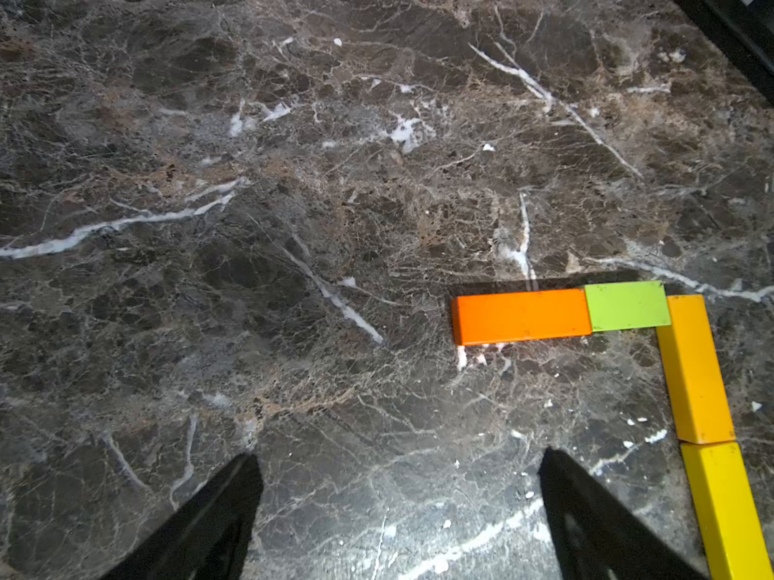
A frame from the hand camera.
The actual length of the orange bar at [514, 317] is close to 9.1 cm.
